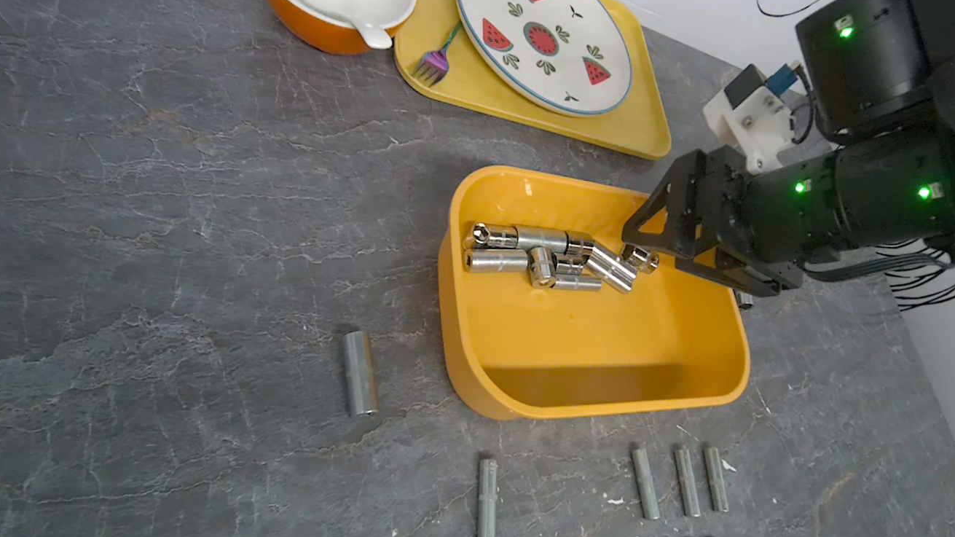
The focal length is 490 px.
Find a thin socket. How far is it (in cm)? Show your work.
Position in the image: (363, 400)
Edges: (354, 331), (365, 414)
Size in pixels = √((365 − 354)² + (414 − 331)²) = 84 px
Real size ≈ 4.8 cm
Depth = focal length × real size ÷ size in pixels = 490 × 4.8 ÷ 84 = 28.0 cm
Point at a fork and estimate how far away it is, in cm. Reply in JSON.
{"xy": [431, 69], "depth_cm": 42.5}
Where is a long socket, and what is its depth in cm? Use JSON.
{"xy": [484, 464], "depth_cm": 31.4}
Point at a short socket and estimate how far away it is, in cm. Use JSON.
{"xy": [480, 261], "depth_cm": 36.2}
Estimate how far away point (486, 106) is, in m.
0.436
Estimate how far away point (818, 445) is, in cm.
48.5
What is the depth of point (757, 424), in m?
0.456
